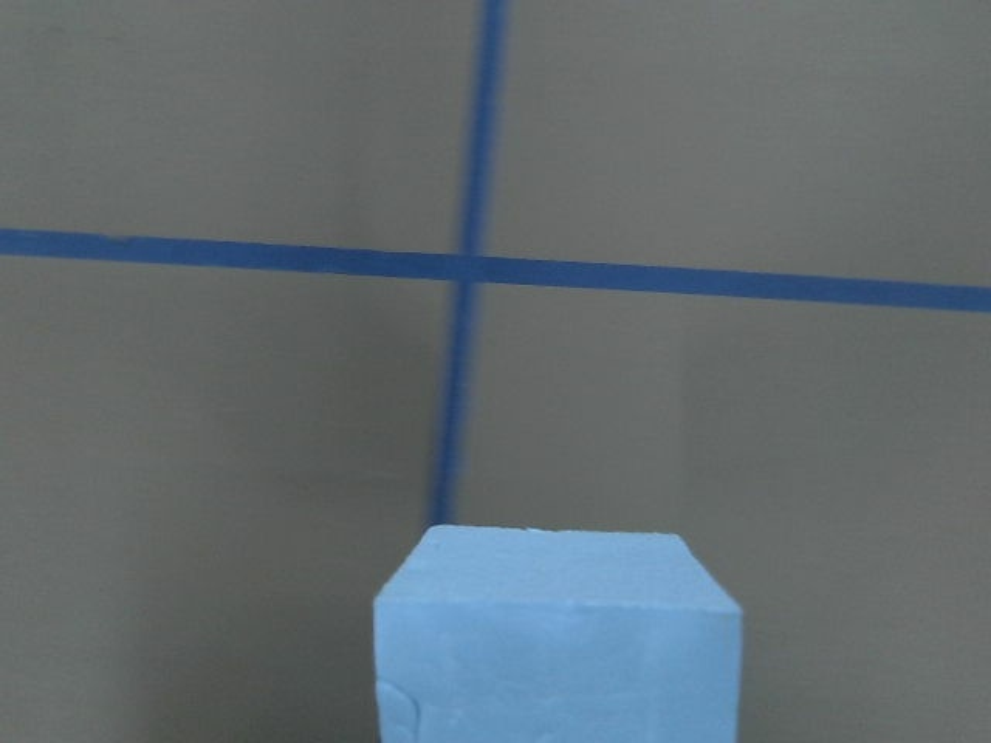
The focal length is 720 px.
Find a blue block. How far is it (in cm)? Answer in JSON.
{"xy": [521, 635], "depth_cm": 12.5}
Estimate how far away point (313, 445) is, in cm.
27.9
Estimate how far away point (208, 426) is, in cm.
27.8
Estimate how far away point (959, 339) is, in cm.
28.7
